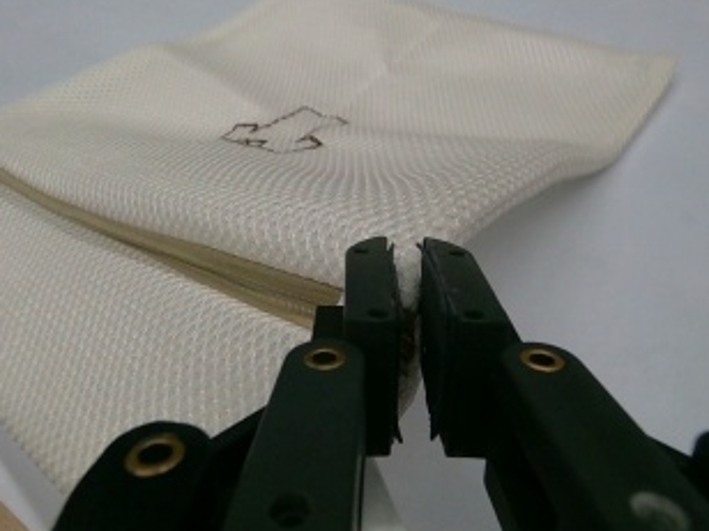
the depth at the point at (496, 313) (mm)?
80 mm

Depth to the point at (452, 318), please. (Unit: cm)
8.0 cm

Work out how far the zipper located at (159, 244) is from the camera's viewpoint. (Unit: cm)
18.9 cm

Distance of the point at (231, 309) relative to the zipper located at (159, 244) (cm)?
5.1 cm

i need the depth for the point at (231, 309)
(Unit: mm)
159 mm

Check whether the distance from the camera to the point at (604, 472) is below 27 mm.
No

